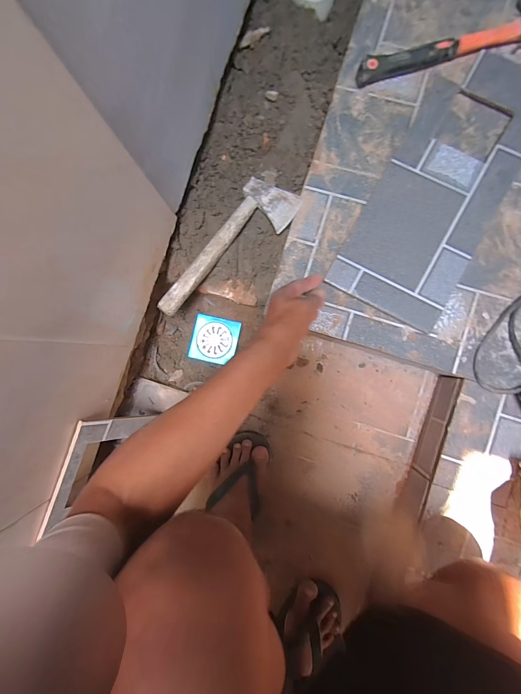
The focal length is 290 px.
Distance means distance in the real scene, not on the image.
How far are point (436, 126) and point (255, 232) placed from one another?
375 millimetres

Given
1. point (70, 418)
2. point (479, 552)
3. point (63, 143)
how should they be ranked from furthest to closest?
point (479, 552) > point (70, 418) > point (63, 143)

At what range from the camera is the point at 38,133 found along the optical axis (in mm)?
258

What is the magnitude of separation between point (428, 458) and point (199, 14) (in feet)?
2.714

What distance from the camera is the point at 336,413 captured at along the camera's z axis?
61.5 centimetres

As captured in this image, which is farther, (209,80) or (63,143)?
(209,80)

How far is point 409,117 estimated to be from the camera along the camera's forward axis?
541mm

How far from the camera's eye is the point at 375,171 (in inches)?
21.35

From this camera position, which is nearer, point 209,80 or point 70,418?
point 70,418

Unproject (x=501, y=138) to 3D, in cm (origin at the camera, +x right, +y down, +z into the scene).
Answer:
(42.9, -37.2, 52.3)

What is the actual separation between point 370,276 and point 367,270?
0.012 metres

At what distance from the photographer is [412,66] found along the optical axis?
0.537m

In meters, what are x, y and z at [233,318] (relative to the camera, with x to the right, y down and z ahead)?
(-0.061, -0.063, 0.655)

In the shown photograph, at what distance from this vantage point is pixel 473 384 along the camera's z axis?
0.515 m

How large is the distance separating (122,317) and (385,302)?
1.475ft

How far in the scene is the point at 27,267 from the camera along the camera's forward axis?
288 mm

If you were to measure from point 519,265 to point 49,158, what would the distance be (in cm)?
70.0

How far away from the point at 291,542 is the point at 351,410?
0.308 m

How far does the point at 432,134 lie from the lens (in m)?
0.533

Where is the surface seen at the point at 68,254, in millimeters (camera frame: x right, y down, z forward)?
(-214, -103, 327)

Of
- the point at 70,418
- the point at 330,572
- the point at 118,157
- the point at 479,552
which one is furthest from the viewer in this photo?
the point at 330,572

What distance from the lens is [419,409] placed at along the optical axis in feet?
1.962

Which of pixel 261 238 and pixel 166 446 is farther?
pixel 261 238
